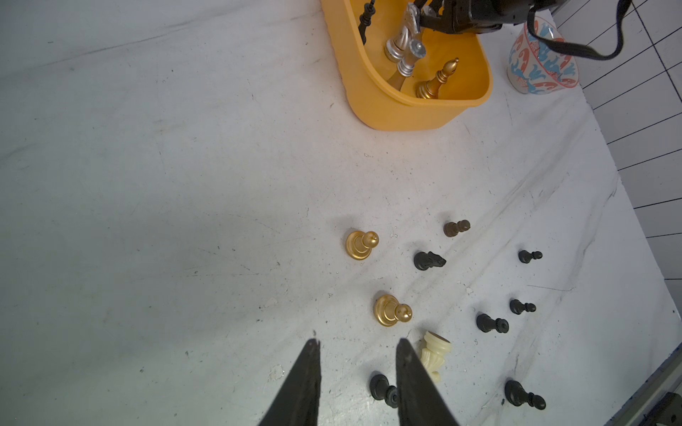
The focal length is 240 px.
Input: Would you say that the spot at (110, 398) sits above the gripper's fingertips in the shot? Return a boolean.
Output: false
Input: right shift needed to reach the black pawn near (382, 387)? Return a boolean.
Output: true
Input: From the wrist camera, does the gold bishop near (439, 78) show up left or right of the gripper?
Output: right
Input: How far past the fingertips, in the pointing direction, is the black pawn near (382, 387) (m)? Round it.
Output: 0.05 m
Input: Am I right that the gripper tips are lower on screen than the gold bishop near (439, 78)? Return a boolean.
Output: true
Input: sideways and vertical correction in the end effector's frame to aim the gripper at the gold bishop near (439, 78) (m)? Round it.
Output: right: 0.10 m, up: 0.09 m
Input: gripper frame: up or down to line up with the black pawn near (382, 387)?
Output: down
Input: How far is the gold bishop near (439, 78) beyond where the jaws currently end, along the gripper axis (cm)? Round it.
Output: 25 cm
